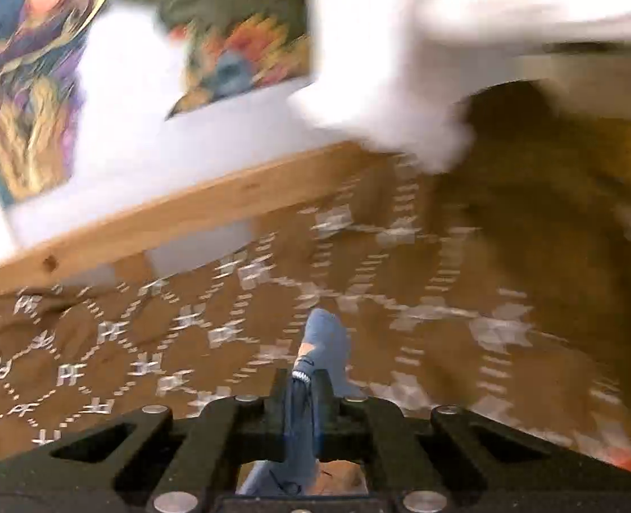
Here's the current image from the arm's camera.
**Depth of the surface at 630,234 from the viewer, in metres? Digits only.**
0.268

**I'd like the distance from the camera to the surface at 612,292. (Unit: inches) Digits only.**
10.1

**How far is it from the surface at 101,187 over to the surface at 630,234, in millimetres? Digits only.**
602

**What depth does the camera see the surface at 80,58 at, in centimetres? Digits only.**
45.4

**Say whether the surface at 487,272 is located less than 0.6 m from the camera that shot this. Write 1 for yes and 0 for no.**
1

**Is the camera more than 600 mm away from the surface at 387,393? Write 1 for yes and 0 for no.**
0

